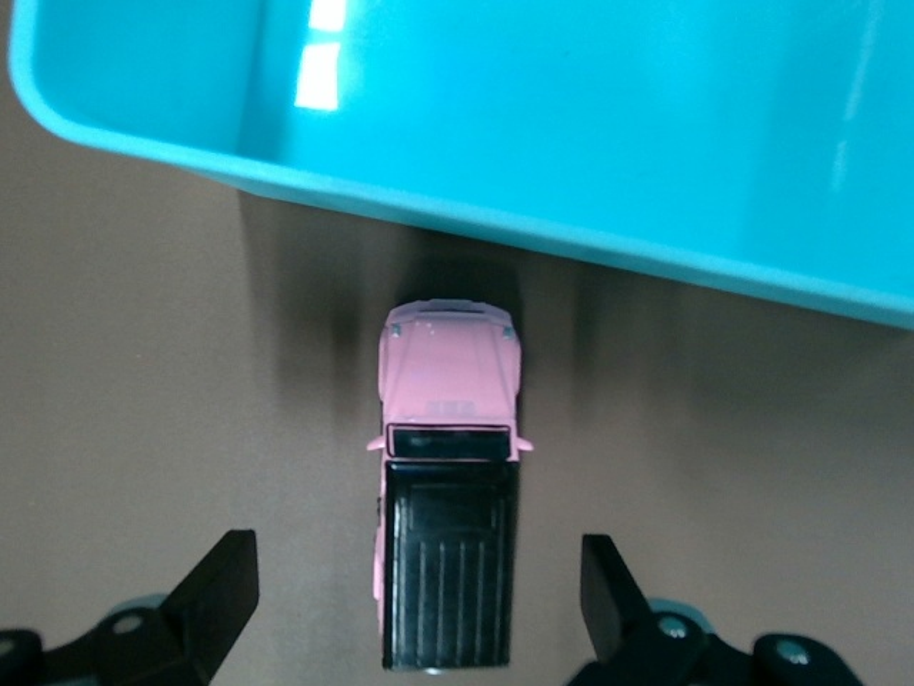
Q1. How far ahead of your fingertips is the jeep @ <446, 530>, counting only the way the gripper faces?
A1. 11 mm.

